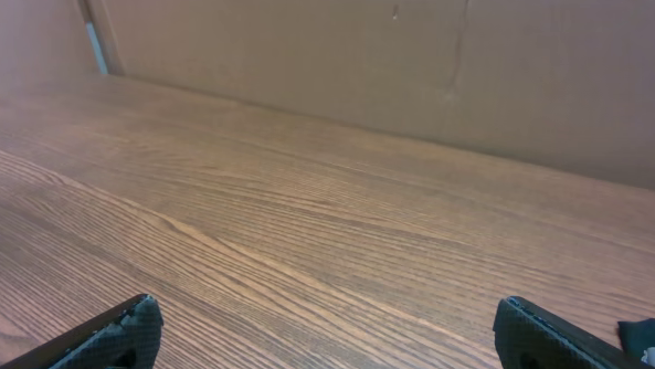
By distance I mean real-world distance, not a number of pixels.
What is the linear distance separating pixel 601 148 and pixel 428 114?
0.25m

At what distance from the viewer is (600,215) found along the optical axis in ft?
1.46

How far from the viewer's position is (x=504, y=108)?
1.776 feet

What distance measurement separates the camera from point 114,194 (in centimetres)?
45.1

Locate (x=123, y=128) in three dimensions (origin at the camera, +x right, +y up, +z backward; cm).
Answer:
(-36.3, 9.9, -63.2)

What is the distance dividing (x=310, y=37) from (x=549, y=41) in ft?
1.19

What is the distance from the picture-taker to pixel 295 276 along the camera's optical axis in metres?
0.34

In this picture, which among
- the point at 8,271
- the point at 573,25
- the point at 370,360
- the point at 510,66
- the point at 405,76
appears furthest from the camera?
the point at 405,76

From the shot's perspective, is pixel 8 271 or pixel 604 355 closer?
pixel 604 355

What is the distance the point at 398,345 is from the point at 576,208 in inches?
13.03

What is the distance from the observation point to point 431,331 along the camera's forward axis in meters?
0.29

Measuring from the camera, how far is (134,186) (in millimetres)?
470

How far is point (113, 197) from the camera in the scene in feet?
1.46

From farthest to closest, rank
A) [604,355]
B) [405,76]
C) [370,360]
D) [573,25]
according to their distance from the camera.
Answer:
1. [405,76]
2. [573,25]
3. [370,360]
4. [604,355]

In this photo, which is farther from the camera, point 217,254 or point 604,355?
point 217,254

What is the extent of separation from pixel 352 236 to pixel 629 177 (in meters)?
0.43

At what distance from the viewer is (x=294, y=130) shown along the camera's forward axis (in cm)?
64.6

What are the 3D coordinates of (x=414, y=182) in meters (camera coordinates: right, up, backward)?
(0.122, 0.002, -0.501)

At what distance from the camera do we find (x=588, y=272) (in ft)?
1.17

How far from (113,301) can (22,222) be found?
0.19 metres

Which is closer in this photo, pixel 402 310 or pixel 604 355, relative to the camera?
pixel 604 355

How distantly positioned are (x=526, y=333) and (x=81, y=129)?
73.3cm

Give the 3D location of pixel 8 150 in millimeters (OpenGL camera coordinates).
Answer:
(-492, 52, -547)
